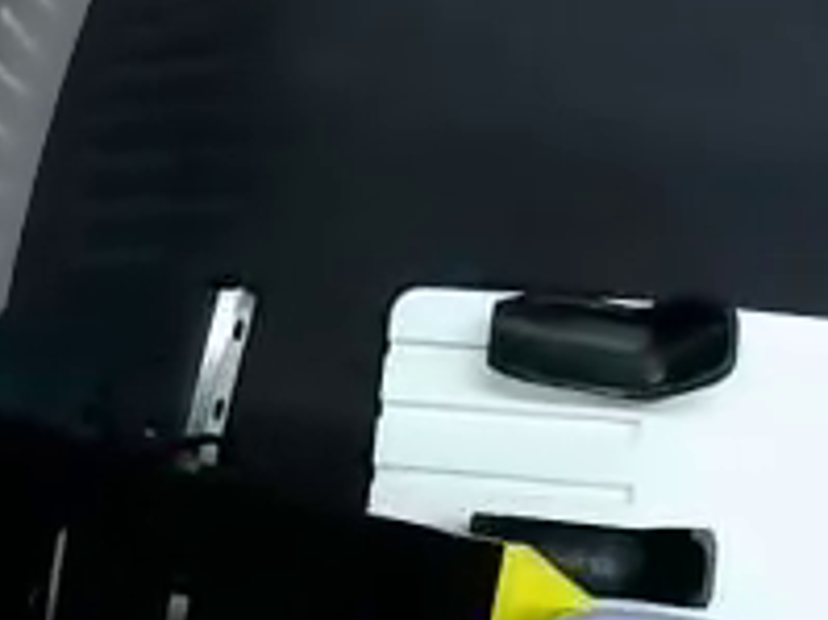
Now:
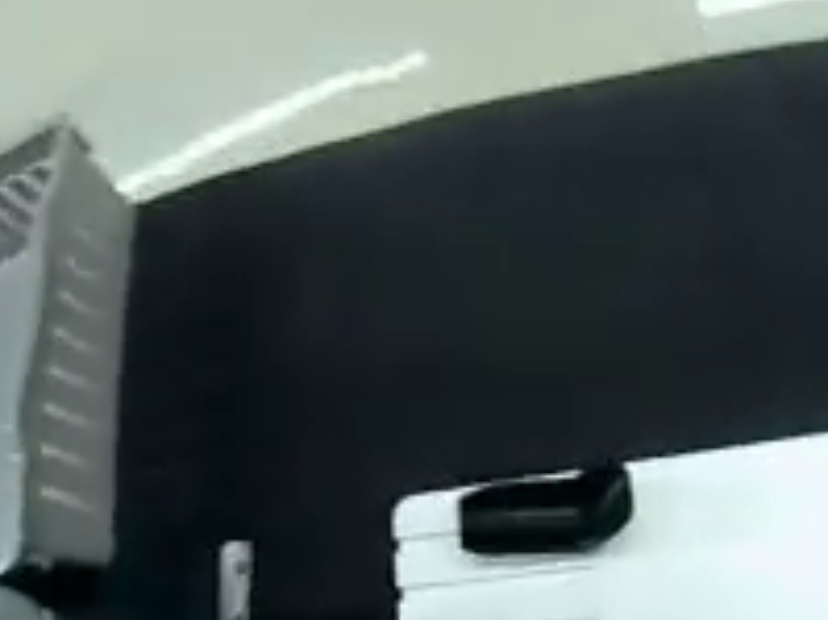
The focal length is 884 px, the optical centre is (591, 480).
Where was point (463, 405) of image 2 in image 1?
[507, 196]
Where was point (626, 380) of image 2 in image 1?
[706, 214]
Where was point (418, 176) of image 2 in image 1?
out of view
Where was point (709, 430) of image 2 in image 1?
[797, 296]
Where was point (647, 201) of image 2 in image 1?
[769, 24]
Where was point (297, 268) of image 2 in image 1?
out of view
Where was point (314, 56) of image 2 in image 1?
out of view
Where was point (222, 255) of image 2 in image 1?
out of view
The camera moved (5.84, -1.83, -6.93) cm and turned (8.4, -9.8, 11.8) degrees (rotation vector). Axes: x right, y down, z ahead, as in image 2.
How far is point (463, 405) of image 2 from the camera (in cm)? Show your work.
Match in image 1: (507, 196)
Lens distortion: too large to triangulate
Depth ≈ 35.8 cm
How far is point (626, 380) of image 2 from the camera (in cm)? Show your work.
Match in image 1: (706, 214)
Lens distortion: too large to triangulate
Depth ≈ 34.3 cm
